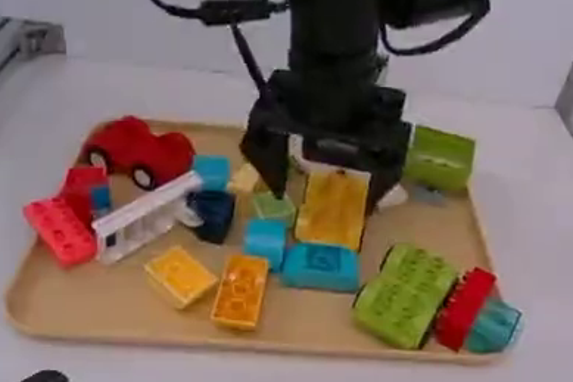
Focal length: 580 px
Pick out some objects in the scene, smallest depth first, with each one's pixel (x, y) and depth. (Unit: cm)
1. wooden tray: [93, 301]; 43.0 cm
2. teal toy block: [498, 323]; 43.7 cm
3. green toy block: [399, 306]; 44.4 cm
4. red toy block: [466, 300]; 44.7 cm
5. red toy block: [55, 221]; 45.5 cm
6. teal toy block: [315, 266]; 46.3 cm
7. teal toy block: [265, 239]; 46.9 cm
8. red toy block: [80, 180]; 48.7 cm
9. teal toy block: [214, 170]; 52.1 cm
10. red toy car: [127, 145]; 53.1 cm

